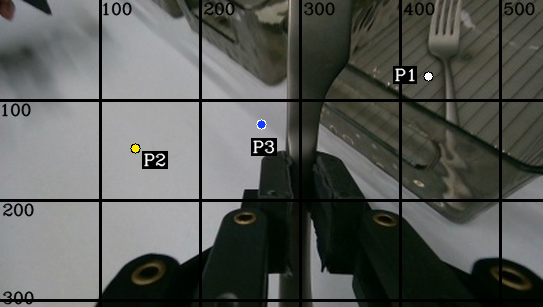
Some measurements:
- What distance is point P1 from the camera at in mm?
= 224
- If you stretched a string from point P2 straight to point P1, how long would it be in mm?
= 255
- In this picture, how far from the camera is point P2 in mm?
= 245
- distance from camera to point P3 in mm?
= 231
